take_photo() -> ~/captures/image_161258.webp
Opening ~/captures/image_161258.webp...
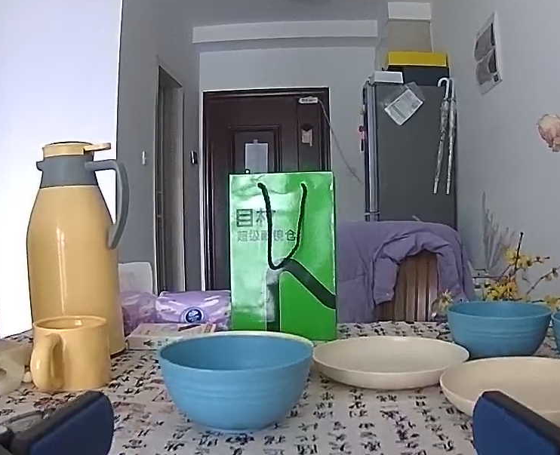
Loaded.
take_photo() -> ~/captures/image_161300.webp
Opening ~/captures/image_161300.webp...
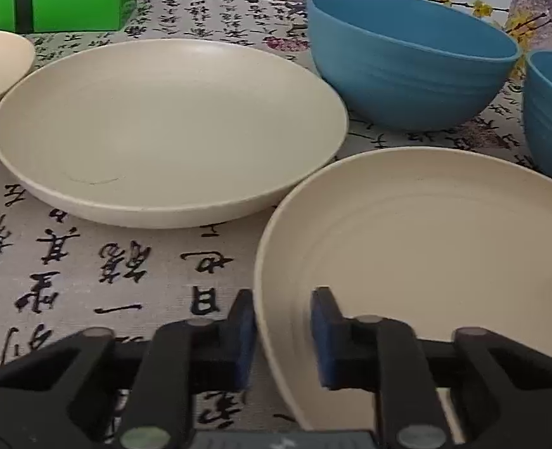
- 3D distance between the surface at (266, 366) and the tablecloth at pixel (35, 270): 0.1 meters.
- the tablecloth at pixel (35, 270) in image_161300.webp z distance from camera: 0.2 meters.
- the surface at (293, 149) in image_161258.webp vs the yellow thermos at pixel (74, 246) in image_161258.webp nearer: The yellow thermos at pixel (74, 246) in image_161258.webp.
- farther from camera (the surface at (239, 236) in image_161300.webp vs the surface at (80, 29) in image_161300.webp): The surface at (80, 29) in image_161300.webp.
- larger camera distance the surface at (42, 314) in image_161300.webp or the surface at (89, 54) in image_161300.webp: The surface at (89, 54) in image_161300.webp.
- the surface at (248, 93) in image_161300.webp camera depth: 0.3 meters.
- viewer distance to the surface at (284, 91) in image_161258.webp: 5.5 meters.
